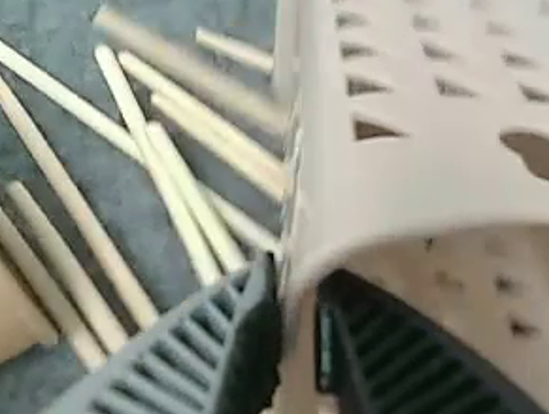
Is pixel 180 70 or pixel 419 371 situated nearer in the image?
pixel 419 371

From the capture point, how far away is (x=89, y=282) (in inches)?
9.56

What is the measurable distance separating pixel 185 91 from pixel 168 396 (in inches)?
7.47

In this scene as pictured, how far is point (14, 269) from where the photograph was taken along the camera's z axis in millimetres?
247

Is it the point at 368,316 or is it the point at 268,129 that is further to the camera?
the point at 268,129

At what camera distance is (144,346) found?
0.109 m

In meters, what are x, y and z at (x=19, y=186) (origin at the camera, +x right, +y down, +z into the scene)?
(-0.073, -0.006, 0.257)

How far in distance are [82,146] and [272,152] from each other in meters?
0.057

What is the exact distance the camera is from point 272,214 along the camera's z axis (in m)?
0.257

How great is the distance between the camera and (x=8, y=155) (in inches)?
10.31

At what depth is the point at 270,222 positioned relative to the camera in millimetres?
255

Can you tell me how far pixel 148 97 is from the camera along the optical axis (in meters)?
0.275

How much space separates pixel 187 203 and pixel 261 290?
0.448ft

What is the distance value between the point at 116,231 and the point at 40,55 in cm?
6.7

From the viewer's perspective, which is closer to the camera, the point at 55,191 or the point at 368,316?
the point at 368,316

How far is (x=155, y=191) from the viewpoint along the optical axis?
0.258m

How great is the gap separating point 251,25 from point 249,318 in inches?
7.61

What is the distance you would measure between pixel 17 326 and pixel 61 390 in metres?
0.028

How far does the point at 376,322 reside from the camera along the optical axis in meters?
0.114

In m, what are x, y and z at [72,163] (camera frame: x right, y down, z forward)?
(-0.059, -0.013, 0.261)

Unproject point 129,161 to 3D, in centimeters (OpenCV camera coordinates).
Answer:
(-4.3, -1.4, 26.3)
